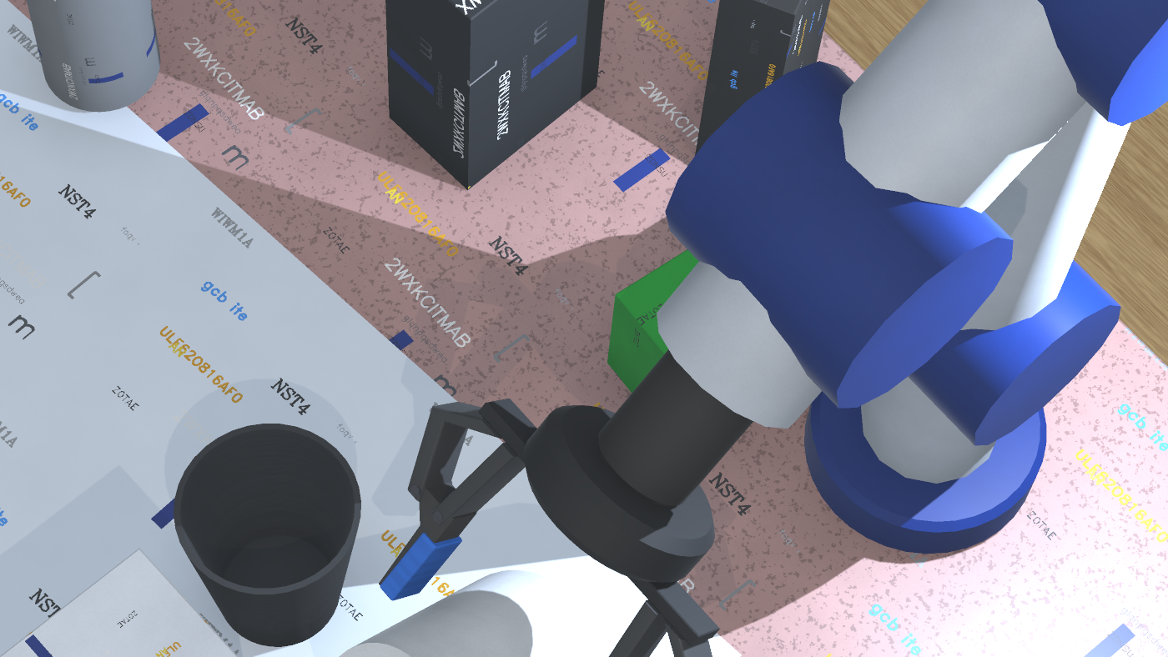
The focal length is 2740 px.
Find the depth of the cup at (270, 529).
~135 cm
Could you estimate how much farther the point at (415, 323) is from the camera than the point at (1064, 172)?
~33 cm
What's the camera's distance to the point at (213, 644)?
~114 cm
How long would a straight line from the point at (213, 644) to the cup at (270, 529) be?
~21 cm
